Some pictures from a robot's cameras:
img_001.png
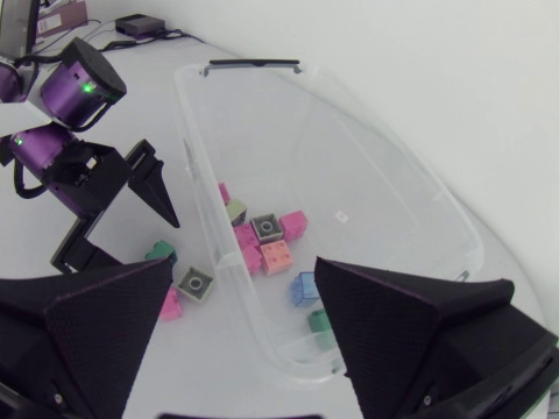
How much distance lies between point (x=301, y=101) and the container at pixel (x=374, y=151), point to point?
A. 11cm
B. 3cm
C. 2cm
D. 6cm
A.
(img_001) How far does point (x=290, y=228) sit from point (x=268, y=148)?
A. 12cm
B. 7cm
A.
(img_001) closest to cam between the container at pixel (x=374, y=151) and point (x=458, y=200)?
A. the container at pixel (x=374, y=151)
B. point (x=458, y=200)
A.
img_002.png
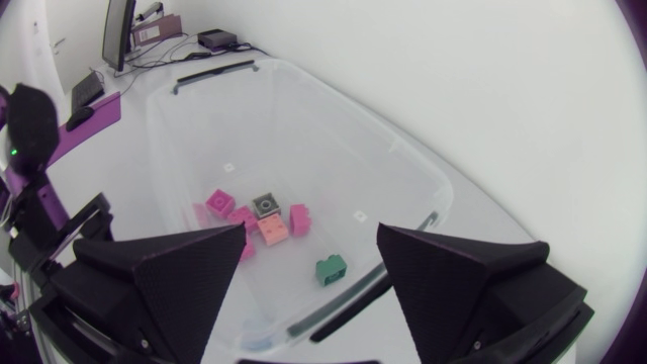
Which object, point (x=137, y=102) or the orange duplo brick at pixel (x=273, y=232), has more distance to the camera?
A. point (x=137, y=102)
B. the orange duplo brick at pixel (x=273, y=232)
A.
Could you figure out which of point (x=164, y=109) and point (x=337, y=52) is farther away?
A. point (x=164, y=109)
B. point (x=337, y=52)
B.
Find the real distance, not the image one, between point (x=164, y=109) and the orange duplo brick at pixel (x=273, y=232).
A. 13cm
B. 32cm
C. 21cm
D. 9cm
C.
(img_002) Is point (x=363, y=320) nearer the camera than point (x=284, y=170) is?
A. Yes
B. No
A.
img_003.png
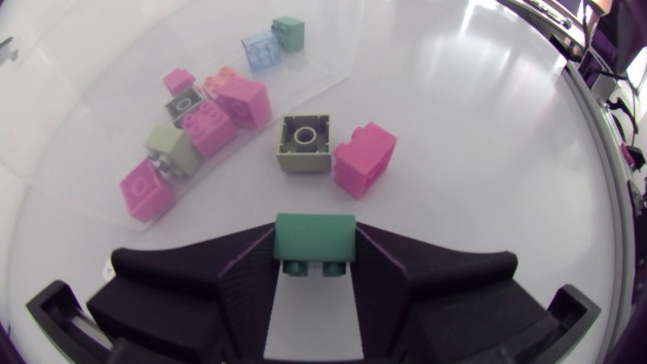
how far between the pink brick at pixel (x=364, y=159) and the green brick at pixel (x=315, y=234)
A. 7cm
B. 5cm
B.
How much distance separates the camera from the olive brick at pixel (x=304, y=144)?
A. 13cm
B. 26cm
A.
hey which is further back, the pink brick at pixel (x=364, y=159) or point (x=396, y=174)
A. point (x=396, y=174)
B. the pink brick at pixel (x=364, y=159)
A.
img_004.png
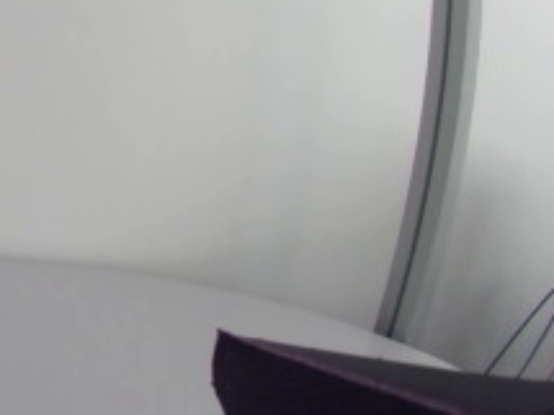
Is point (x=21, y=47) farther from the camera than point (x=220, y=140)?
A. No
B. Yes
A.
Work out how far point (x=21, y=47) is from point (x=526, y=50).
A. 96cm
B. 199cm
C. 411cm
A.
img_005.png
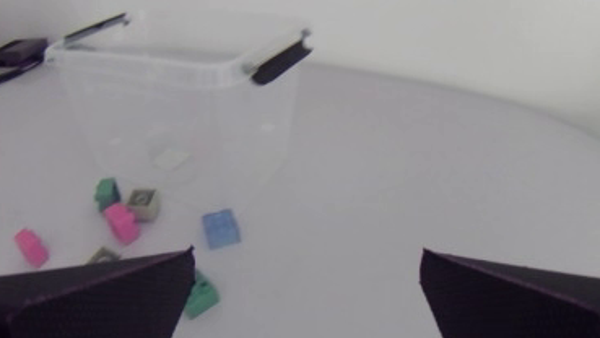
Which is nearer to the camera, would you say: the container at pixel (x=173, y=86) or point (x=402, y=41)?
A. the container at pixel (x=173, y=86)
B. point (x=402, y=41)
A.
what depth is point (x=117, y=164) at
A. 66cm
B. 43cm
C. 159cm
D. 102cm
B.
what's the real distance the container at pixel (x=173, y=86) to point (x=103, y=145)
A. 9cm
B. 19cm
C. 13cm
B.
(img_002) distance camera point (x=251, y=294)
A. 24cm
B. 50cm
A.
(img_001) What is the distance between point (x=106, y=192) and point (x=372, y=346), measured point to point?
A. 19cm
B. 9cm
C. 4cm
A.
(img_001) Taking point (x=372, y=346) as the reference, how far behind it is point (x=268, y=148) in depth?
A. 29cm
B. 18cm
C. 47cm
A.
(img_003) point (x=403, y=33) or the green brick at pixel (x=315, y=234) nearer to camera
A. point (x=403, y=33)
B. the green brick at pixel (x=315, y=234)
B.
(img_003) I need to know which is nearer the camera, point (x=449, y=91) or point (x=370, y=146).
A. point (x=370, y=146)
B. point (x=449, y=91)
A.
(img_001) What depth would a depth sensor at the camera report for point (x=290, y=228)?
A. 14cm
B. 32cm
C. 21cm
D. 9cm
B.
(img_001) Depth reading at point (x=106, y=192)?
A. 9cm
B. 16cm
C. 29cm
B.
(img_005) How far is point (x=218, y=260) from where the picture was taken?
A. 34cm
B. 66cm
A.
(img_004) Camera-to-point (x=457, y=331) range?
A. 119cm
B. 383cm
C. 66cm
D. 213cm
A.
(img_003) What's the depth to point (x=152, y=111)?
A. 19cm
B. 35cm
A.
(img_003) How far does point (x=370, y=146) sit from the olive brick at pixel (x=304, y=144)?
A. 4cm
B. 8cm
A.
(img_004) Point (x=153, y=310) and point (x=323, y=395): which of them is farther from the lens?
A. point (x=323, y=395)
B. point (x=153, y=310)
B.
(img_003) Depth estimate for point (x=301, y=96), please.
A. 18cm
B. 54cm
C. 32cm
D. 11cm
A.
